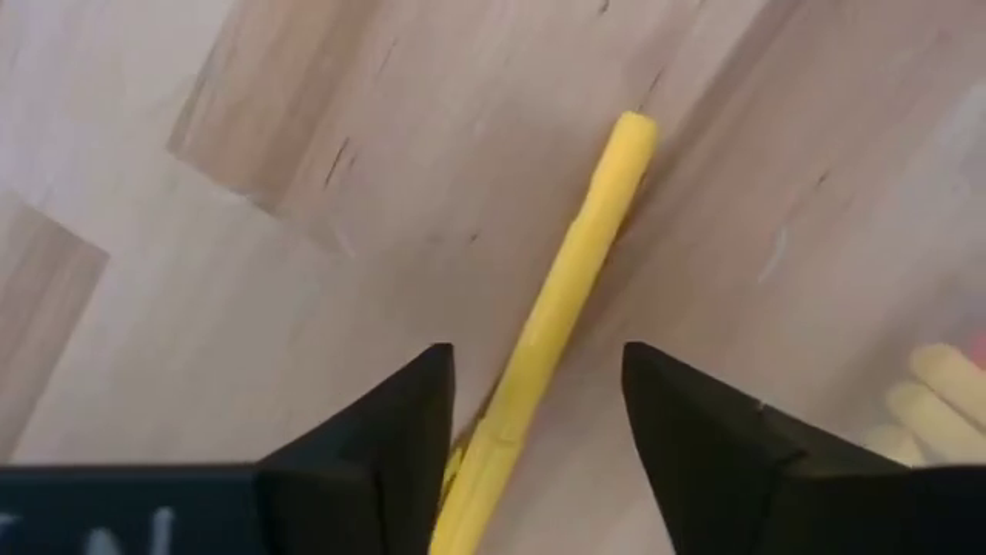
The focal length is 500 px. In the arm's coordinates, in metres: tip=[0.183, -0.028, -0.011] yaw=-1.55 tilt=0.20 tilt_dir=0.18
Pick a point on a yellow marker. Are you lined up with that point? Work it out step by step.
Yellow marker: at (573, 301)
Spot straight below the gripper: (542, 369)
Gap right in the image ≈ 0.006 m
Gap up in the image ≈ 0.015 m
Image right, in the arm's axes = (cos(yaw), sin(yaw)) = (cos(-1.55), sin(-1.55)) = (0.021, -1.000)
Image up, in the arm's axes = (-sin(yaw), cos(yaw)) = (1.000, 0.021)
Move = gap right × image right + gap up × image up = 0.006 × (0.021, -1.000) + 0.015 × (1.000, 0.021) = (0.015, -0.006) m
Goal = tip + move = (0.183, -0.028) + (0.015, -0.006) = (0.198, -0.034) m
Distance to move = √(0.015² + (-0.006)²) = 0.016 m
Lined up (within 0.02 m)? 0.016 < 0.02, so yes
